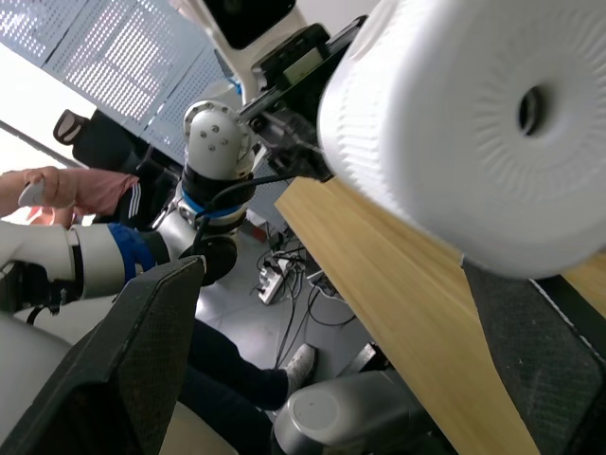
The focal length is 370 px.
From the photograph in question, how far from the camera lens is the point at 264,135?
17.5 cm

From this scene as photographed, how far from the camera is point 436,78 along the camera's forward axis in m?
0.06

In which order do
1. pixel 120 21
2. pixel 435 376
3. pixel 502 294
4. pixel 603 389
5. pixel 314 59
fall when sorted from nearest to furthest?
pixel 603 389
pixel 502 294
pixel 314 59
pixel 435 376
pixel 120 21

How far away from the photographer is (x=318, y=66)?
160 millimetres

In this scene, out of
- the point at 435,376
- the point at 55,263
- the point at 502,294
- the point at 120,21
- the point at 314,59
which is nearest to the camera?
the point at 502,294

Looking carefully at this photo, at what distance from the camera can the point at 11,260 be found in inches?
10.74

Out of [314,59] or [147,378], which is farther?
[314,59]

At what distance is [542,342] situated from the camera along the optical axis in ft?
0.22

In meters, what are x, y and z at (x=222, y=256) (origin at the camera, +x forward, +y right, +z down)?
(0.375, -0.083, 0.033)

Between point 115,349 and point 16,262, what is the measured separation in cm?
28.3

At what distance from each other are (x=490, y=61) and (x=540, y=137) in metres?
0.02

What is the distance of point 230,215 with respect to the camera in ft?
1.13

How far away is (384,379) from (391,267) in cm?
17.6

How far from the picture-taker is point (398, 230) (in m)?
0.53

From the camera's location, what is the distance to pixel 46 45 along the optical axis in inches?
46.48

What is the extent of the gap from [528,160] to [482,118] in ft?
0.04

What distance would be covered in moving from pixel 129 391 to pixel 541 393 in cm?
7.5

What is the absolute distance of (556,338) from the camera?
0.06m

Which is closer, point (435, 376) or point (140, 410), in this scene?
point (140, 410)

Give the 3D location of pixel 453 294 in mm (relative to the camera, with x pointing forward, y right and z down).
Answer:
(420, 170, 81)

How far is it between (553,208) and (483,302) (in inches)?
1.20

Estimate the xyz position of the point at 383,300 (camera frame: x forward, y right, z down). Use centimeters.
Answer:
(48.0, 10.4, 10.0)

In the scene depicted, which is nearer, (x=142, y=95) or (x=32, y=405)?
(x=32, y=405)
